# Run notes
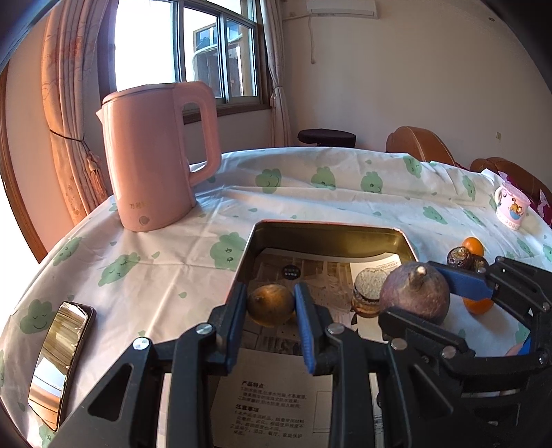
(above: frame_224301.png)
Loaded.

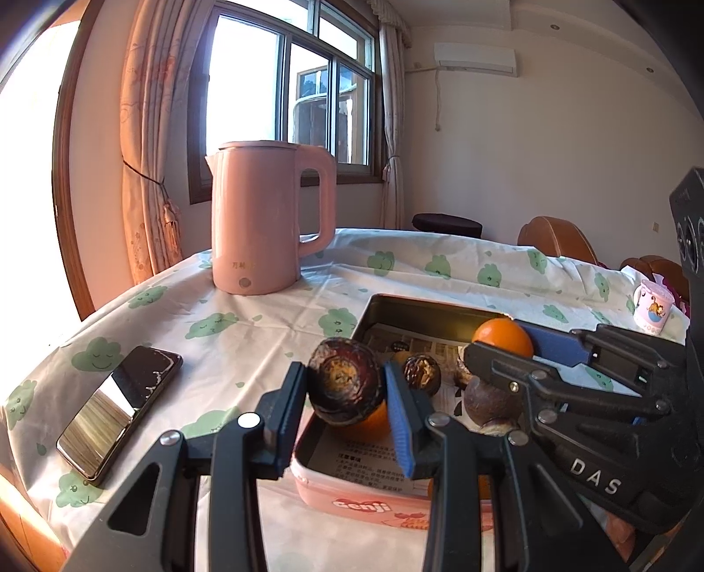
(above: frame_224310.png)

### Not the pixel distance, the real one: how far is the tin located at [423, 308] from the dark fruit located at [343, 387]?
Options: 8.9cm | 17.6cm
17.6cm

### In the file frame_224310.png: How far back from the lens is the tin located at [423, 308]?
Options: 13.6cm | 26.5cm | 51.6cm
26.5cm

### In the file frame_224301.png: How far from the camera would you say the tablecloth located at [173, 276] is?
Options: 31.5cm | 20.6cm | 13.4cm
20.6cm

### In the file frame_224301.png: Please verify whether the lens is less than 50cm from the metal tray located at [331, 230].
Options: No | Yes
Yes

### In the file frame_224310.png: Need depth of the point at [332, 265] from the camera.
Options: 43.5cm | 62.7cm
43.5cm

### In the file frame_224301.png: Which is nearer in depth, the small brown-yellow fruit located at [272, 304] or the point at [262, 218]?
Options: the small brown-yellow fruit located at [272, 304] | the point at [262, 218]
the small brown-yellow fruit located at [272, 304]

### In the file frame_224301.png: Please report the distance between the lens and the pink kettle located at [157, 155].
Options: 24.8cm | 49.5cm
24.8cm

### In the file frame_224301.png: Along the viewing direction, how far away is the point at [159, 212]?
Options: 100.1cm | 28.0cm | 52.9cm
28.0cm

